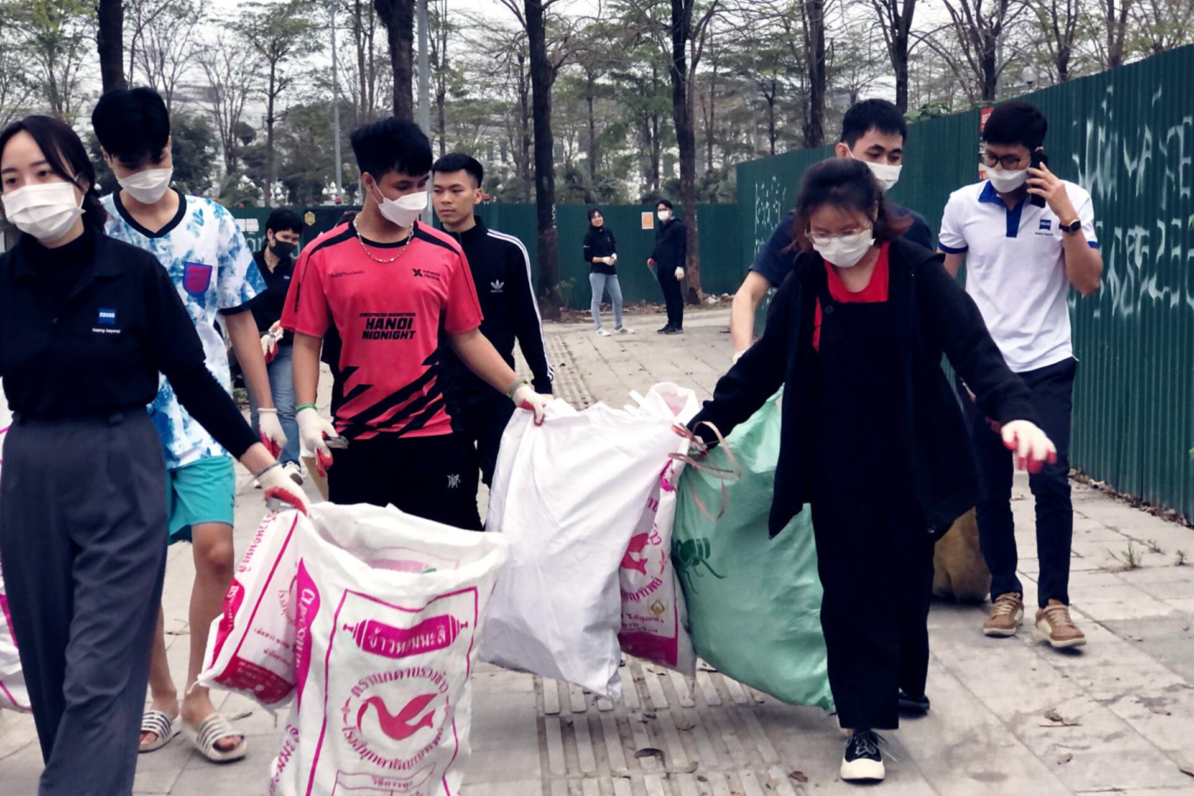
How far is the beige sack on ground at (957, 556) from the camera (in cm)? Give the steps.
Endpoints: (971, 509), (966, 603)
Actual size ≈ 38.4 cm
Size in pixels = √((971 - 966)² + (603 - 509)²) = 94 px
Focal length ≈ 1370 px
Distance = focal length · actual size / size in pixels = 1370 · 38.4 / 94 = 559.7 cm
